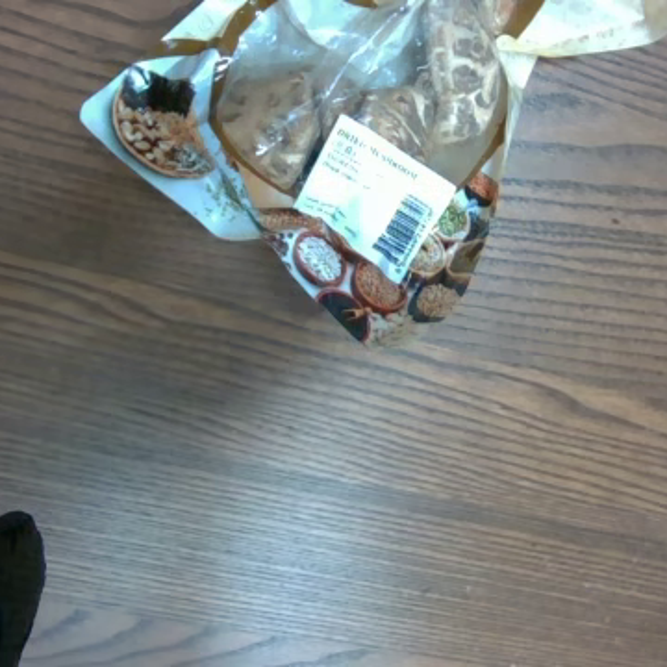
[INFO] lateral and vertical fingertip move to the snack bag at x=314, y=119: 1.2 centimeters left, 4.9 centimeters up
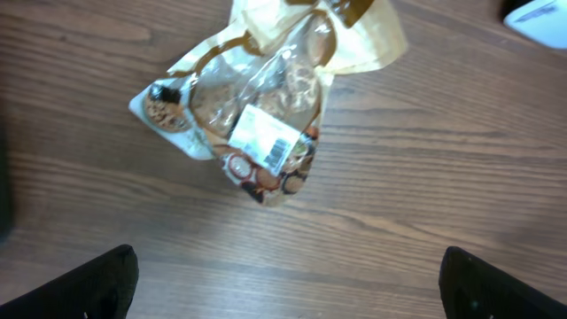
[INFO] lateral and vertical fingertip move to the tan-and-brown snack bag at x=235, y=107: 3.6 centimeters left, 1.3 centimeters up
